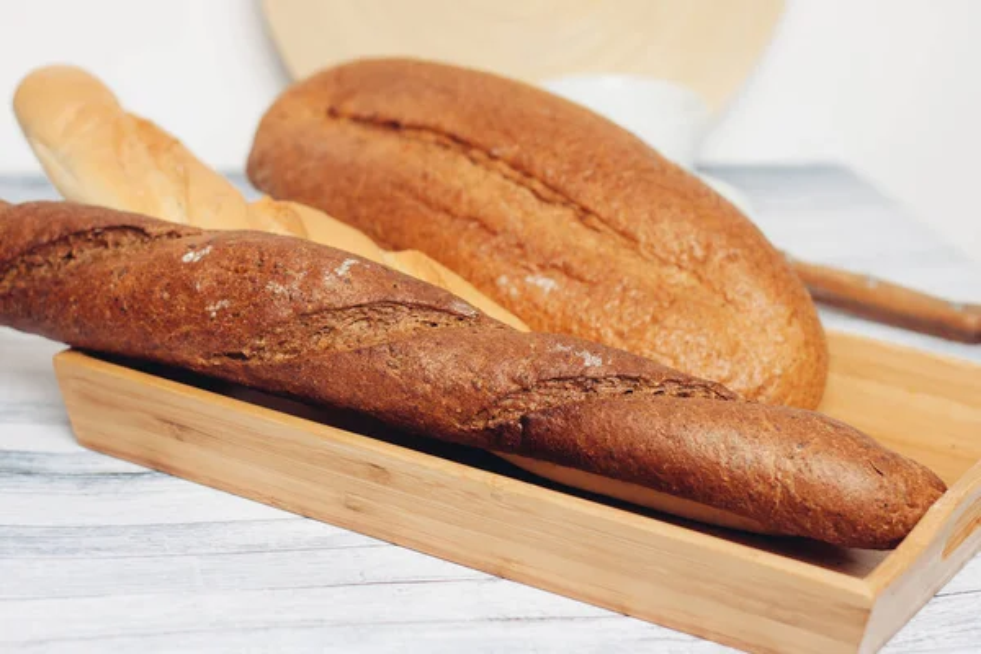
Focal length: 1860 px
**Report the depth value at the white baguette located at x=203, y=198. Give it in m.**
I'd estimate 0.788 m.

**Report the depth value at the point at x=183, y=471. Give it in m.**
I'd estimate 0.722 m.

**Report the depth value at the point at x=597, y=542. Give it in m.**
I'd estimate 0.638 m.

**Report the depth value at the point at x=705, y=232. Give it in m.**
I'd estimate 0.761 m.

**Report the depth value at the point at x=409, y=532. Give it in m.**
I'd estimate 0.679 m.

